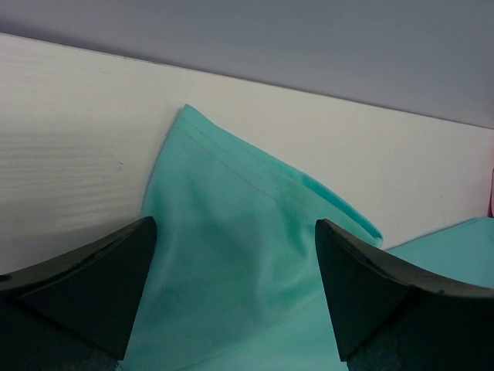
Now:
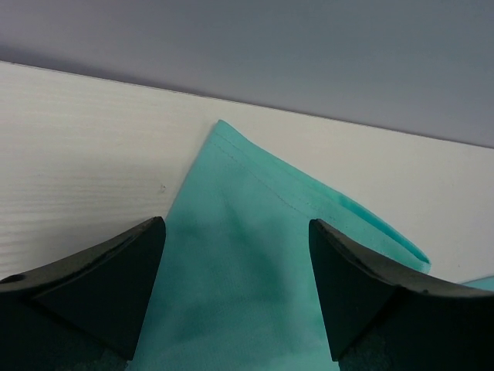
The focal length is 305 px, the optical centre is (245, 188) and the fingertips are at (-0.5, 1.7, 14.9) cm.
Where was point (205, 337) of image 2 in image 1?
[178, 320]
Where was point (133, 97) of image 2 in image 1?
[79, 63]
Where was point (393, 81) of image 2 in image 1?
[350, 53]
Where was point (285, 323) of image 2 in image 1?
[253, 302]
